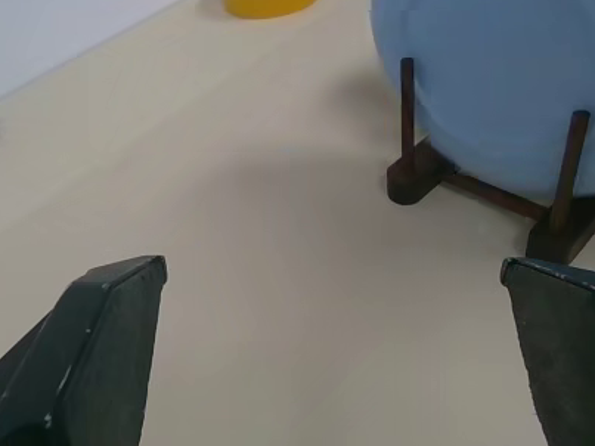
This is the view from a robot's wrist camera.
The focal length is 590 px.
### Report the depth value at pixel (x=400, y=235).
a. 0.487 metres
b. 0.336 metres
b

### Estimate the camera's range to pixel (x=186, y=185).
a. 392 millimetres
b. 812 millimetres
a

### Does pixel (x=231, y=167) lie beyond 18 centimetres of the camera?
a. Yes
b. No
a

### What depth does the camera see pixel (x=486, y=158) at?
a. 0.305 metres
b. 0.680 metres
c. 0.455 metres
a

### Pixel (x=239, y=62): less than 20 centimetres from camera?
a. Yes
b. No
b

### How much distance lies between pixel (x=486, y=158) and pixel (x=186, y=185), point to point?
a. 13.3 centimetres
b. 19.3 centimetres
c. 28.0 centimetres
b

